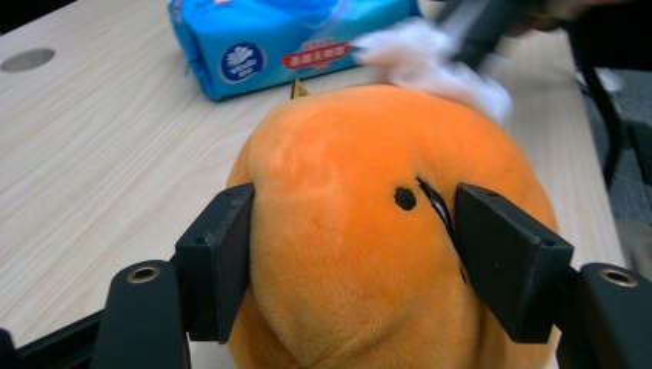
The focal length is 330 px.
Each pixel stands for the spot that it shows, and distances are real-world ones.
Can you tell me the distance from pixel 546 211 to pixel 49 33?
51.0 centimetres

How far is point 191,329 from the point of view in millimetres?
69

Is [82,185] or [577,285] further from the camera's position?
[82,185]

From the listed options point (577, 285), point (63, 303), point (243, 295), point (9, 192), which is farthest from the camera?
point (9, 192)

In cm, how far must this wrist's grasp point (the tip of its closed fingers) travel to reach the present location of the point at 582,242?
14.6

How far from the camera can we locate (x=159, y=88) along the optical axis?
0.965ft

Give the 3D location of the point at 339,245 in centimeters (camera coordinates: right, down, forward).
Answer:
(0.3, 1.5, 8.1)

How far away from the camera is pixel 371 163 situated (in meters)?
0.088

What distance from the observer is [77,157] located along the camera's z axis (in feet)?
0.786

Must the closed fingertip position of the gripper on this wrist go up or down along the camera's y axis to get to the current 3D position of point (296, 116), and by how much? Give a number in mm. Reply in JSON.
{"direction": "up", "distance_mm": 28}

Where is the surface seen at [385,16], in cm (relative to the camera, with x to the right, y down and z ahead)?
(4.9, -14.0, 27.5)

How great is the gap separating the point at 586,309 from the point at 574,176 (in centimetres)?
19.0

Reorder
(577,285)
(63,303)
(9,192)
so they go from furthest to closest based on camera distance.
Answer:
(9,192)
(63,303)
(577,285)

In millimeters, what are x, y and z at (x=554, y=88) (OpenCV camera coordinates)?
(188, -79, 272)

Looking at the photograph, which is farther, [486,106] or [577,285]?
[486,106]

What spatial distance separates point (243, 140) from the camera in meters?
0.244

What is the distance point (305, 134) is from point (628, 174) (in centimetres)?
134.0

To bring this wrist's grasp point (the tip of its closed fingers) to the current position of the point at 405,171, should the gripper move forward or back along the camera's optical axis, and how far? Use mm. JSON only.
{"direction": "back", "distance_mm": 24}

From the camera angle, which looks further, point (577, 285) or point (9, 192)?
point (9, 192)

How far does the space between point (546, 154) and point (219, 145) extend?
0.744 feet

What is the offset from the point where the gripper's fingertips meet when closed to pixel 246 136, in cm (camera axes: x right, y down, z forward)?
(-6.8, -4.3, 13.4)

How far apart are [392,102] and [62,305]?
189 mm

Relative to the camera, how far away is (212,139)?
247 mm

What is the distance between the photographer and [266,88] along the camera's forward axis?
11.27 inches

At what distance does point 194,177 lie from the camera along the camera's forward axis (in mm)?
222

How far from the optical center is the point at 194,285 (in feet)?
0.220

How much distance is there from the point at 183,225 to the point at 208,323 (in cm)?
14.1
